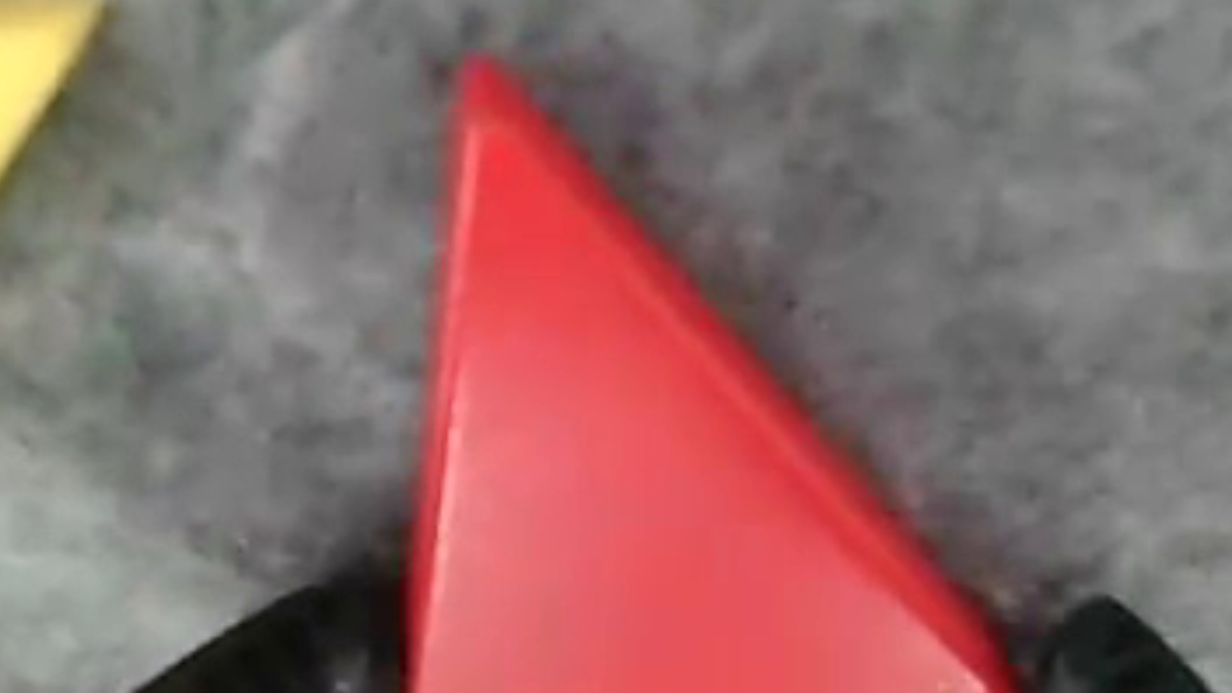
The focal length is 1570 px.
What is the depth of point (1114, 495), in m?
0.116
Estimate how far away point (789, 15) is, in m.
0.095
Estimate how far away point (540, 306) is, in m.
0.105
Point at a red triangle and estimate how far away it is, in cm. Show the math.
Position in the image: (701, 680)
Opposite edges: (414, 580), (988, 641)
Size in the image = sqrt((988 - 414)^2 + (641 - 580)^2) = 577 px
Physical size: about 4.3 cm
Distance = focal length * physical size / size in the image = 1570 * 4.3 / 577 = 11.7 cm
